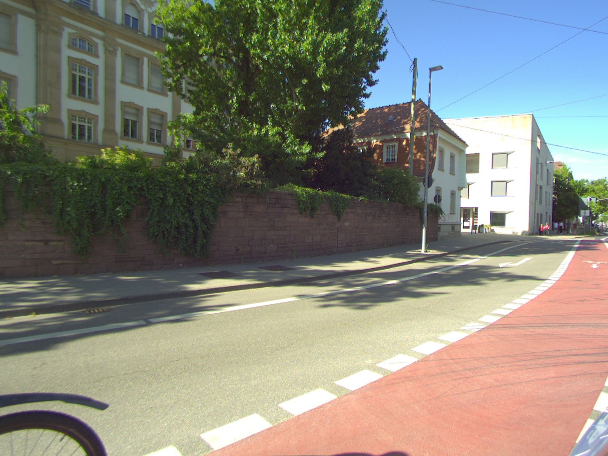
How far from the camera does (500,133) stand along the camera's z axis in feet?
147

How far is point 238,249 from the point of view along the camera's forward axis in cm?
1211

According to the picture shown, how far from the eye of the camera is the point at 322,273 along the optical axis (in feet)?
35.7

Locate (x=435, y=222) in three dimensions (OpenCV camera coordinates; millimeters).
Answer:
(9038, -382, 25695)

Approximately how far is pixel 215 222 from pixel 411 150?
59.1 feet

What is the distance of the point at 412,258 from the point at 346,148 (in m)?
8.08

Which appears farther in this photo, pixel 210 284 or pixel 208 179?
pixel 208 179

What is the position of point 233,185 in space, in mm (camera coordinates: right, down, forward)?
(-2189, -1263, 11775)

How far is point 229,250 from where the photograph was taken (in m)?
11.9

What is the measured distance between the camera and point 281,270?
10977mm

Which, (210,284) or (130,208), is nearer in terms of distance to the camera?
(210,284)

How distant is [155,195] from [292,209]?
16.5 feet

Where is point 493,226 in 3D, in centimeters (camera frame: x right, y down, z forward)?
(2263, -20, 4457)

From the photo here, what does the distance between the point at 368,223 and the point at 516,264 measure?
6.67m

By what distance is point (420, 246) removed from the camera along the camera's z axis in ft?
67.3

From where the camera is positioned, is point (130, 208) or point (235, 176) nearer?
point (130, 208)

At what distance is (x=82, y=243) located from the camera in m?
9.15

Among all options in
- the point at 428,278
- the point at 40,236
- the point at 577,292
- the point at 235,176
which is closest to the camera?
the point at 577,292

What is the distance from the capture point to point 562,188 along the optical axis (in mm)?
70616

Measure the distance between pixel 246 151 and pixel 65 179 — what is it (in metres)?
7.03

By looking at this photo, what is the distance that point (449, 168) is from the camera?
30.7 metres

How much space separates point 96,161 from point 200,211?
9.37 feet

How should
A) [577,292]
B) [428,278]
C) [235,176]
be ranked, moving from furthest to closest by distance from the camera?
[235,176] → [428,278] → [577,292]
